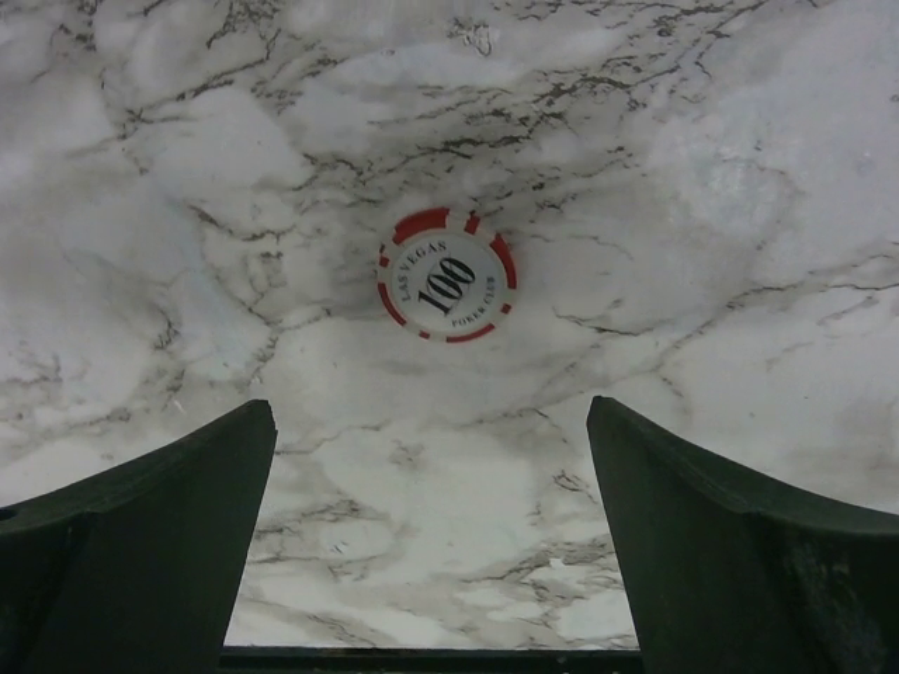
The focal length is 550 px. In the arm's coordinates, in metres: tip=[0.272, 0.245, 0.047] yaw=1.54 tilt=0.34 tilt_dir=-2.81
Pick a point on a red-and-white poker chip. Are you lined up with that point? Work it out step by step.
Red-and-white poker chip: at (447, 280)
Where the gripper would land: (447, 345)
Gap right in the image ≈ 0.002 m
Gap up in the image ≈ 0.027 m
Image right, in the arm's axes = (cos(yaw), sin(yaw)) = (cos(1.54), sin(1.54)) = (0.031, 1.000)
Image up, in the arm's axes = (-sin(yaw), cos(yaw)) = (-1.000, 0.031)
Move = gap right × image right + gap up × image up = 0.002 × (0.031, 1.000) + 0.027 × (-1.000, 0.031) = (-0.027, 0.003) m
Goal = tip + move = (0.272, 0.245) + (-0.027, 0.003) = (0.245, 0.248) m
Distance to move = √((-0.027)² + 0.003²) = 0.027 m
Lined up (within 0.02 m)? 0.027 ≥ 0.02, so no
